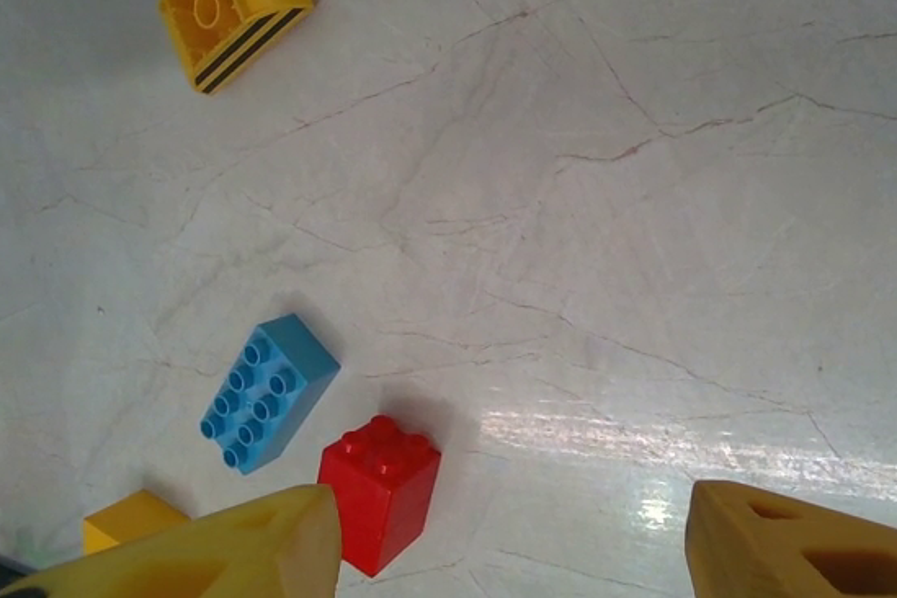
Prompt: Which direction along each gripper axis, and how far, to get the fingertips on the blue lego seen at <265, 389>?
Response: 0.095 m left / 0.079 m down / 0.139 m forward

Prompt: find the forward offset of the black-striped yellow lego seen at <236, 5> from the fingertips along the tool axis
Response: 0.168 m

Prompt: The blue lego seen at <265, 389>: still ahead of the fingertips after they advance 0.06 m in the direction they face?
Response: yes

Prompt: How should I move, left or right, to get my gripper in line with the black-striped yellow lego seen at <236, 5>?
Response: left

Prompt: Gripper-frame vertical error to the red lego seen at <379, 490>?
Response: 0.088 m down

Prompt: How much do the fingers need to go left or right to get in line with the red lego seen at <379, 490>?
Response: 0.043 m left

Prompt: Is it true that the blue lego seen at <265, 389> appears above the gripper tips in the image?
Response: yes

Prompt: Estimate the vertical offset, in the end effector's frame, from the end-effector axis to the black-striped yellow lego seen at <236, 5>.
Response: 0.059 m up

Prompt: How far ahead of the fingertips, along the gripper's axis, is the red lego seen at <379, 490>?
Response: 0.094 m

